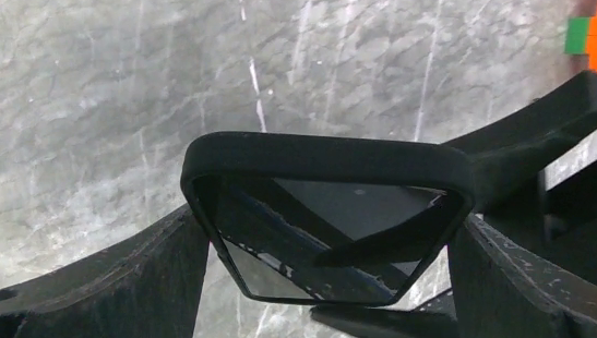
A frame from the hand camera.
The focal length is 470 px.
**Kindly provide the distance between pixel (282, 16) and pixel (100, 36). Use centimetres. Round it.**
10 centimetres

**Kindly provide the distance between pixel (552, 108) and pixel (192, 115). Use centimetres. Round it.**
18 centimetres

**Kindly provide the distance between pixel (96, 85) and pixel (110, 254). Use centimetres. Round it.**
15 centimetres

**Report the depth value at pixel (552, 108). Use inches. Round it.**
7 inches

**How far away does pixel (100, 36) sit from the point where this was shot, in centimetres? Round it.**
23 centimetres

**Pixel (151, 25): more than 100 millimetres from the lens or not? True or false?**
true

